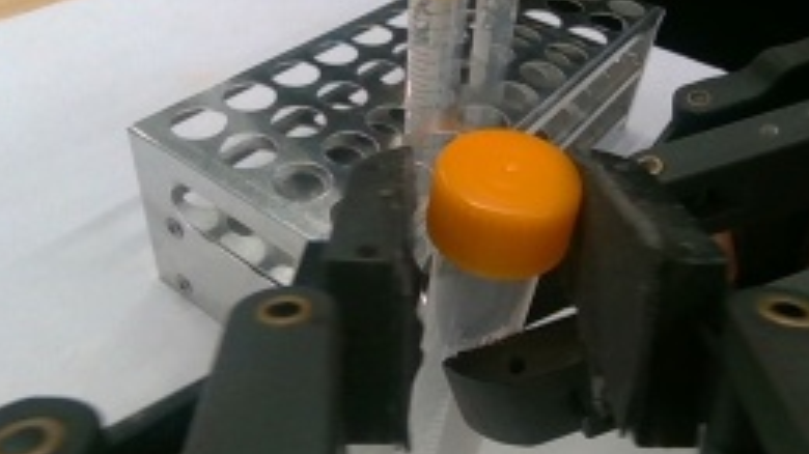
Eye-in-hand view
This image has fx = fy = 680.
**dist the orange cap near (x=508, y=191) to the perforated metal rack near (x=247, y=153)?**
I'd say 5.5 inches.

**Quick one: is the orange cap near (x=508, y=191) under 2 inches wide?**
yep

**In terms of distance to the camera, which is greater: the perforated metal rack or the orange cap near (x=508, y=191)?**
Looks like the perforated metal rack.

